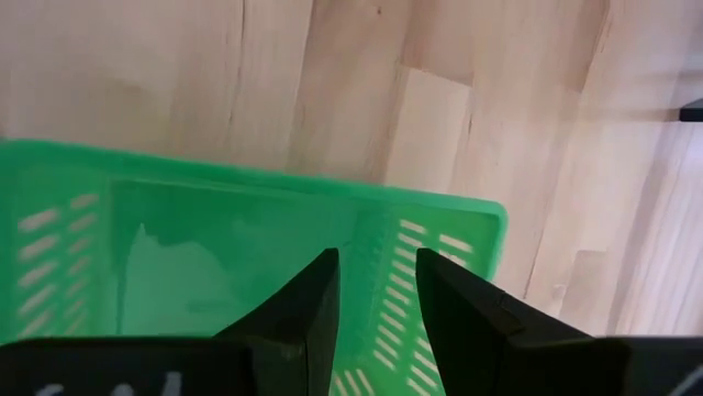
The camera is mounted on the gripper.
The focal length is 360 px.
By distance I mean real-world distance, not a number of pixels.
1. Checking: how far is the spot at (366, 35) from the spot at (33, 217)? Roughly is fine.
About 5 inches.
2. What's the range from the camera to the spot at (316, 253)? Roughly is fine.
About 6 inches.
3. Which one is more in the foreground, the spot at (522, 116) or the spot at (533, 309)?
The spot at (533, 309).
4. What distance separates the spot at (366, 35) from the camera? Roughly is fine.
About 6 inches.
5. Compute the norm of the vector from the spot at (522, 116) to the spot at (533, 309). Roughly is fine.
About 7 inches.
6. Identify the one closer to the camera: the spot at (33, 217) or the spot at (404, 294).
The spot at (33, 217).
